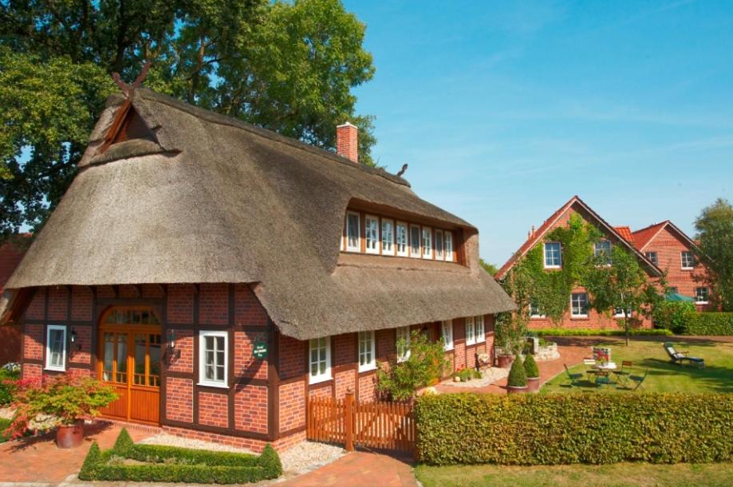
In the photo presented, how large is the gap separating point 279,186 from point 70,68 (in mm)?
9617

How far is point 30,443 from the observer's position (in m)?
12.0

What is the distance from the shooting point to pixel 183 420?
1213 cm

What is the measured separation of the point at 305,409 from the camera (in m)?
12.0

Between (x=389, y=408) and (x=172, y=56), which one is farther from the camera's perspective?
(x=172, y=56)

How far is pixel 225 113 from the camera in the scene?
107 ft

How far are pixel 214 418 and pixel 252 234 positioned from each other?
3971 mm

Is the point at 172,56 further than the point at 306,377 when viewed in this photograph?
Yes

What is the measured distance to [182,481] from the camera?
384 inches

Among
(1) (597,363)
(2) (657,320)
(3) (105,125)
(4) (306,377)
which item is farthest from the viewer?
(2) (657,320)

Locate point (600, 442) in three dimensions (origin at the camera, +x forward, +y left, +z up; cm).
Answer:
(1012, -425, -361)

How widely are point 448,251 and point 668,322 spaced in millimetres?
19480

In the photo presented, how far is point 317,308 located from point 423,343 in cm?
502

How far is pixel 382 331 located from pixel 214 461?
20.8ft

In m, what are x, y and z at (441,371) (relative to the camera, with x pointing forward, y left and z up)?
(18.67, -2.52, -4.32)

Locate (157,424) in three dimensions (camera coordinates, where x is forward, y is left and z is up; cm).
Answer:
(1273, 483, -418)

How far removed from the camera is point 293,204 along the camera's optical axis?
13.8m

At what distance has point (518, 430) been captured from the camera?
10176mm

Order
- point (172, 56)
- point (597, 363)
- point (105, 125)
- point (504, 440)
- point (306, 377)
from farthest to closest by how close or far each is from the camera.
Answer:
1. point (172, 56)
2. point (597, 363)
3. point (105, 125)
4. point (306, 377)
5. point (504, 440)

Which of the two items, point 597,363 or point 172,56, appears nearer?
point 597,363

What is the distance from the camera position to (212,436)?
11.7 meters

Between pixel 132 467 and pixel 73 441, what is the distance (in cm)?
288

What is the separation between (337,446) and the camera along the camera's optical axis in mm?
11639
